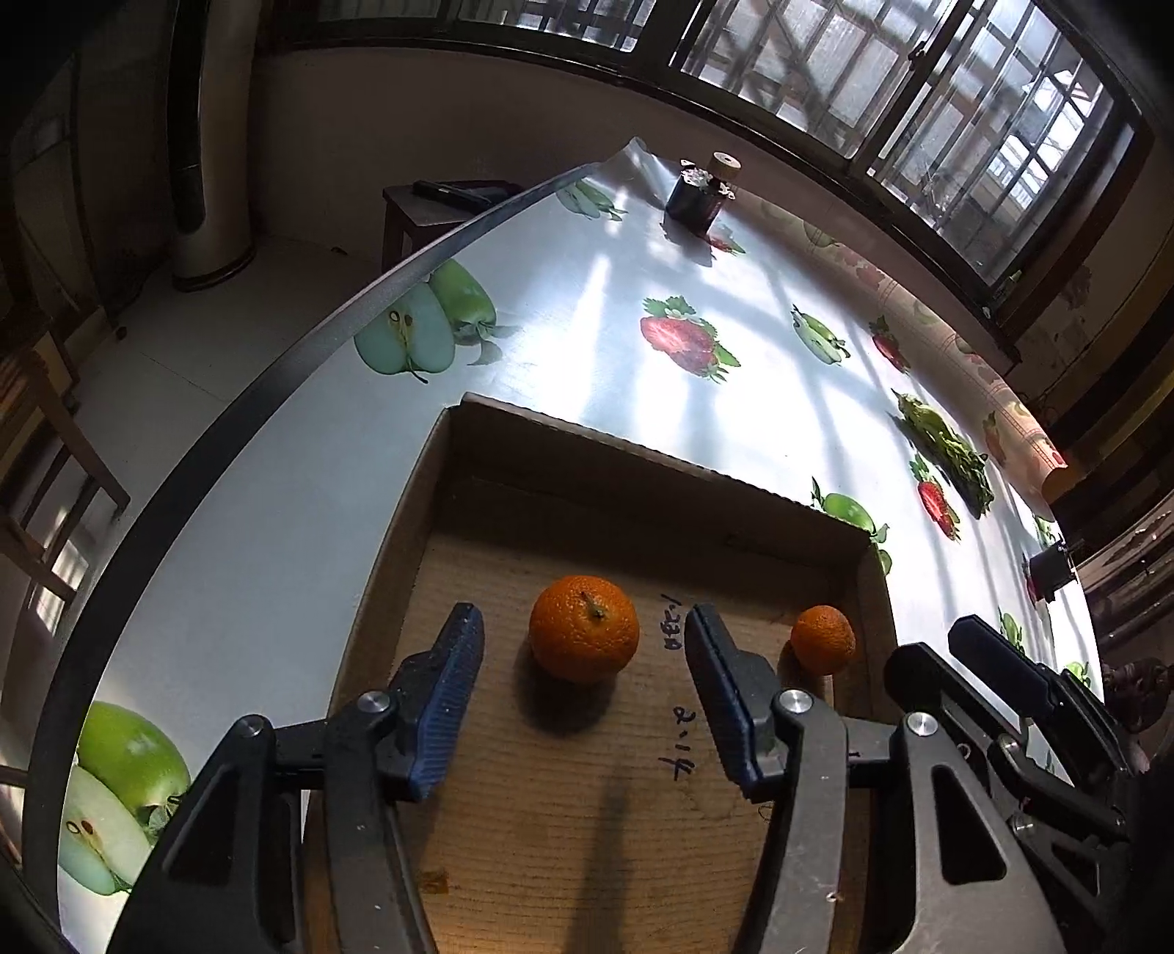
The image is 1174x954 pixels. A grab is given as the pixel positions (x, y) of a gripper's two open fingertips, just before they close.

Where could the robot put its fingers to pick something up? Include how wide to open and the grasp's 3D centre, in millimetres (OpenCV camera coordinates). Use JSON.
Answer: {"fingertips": [[519, 575], [627, 700]], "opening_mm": 57, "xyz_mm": [-4, 48, 147]}

